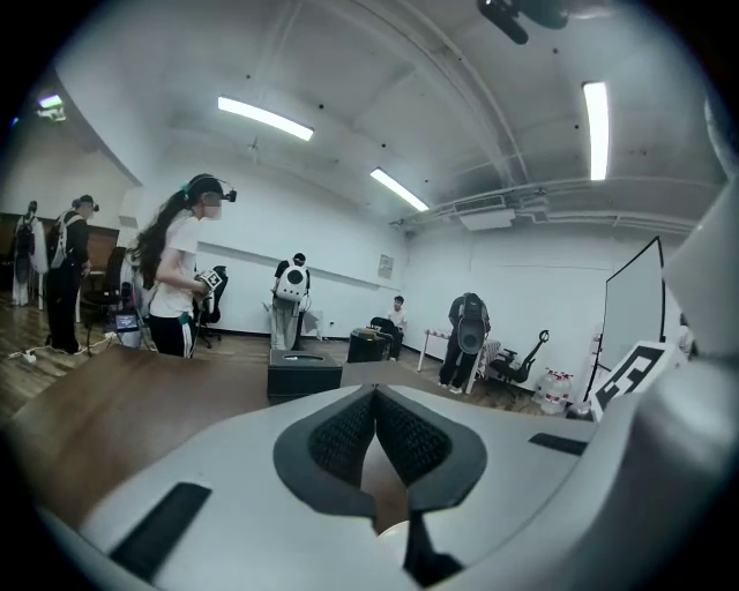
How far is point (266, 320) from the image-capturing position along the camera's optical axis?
317.5 cm

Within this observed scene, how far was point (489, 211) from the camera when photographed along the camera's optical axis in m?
2.687

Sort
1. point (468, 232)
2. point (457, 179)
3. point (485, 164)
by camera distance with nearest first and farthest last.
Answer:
point (485, 164), point (457, 179), point (468, 232)

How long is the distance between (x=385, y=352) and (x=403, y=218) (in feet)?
10.614

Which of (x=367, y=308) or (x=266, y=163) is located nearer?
(x=266, y=163)

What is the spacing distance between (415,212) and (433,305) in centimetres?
228.6

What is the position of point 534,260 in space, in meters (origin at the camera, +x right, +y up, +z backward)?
(3.109, 0.707, -2.641)

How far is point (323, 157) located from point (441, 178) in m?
2.294

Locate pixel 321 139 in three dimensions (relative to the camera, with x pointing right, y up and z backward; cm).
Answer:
(-87.1, 269.2, -232.3)

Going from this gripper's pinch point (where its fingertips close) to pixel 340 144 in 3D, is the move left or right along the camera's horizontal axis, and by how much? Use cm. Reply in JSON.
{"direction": "left", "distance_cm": 57.4}

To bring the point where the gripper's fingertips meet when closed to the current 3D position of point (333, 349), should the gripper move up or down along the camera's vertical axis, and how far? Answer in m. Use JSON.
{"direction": "down", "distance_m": 0.996}

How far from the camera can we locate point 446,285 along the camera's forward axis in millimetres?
4052

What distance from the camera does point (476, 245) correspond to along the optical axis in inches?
141.45

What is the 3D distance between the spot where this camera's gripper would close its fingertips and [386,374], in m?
0.760

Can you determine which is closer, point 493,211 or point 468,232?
point 493,211

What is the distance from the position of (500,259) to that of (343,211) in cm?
362.9

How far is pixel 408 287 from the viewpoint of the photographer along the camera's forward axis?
4914 millimetres

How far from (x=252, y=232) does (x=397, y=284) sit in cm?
381.0

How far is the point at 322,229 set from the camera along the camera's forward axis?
3608 mm

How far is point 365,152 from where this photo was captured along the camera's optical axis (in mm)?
2605

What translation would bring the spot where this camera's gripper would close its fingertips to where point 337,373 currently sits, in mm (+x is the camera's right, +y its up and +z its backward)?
(-119, -189, -413)

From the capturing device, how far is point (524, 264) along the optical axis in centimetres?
278.2

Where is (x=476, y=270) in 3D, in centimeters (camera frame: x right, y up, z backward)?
(229.7, 58.2, -354.3)

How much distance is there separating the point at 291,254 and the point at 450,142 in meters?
3.488

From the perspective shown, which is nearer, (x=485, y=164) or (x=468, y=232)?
(x=485, y=164)

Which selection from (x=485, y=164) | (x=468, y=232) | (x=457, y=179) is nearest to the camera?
(x=485, y=164)

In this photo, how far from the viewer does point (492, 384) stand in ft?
8.897
